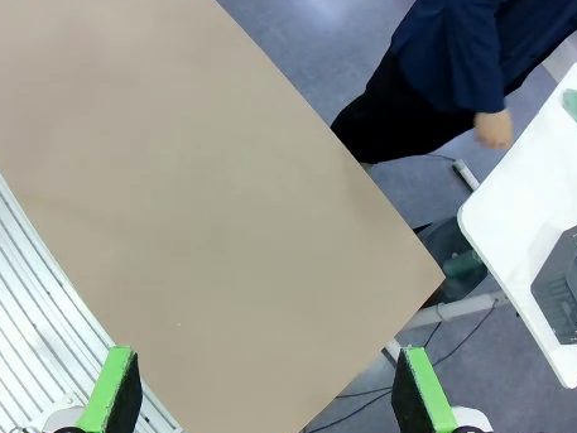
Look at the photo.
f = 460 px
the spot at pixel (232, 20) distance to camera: 97.4 cm
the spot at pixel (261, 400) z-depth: 72.4 cm
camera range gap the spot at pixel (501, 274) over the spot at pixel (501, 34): 13.3 cm
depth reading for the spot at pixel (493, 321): 206.4 cm
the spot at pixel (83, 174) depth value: 74.6 cm
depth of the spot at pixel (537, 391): 203.7 cm
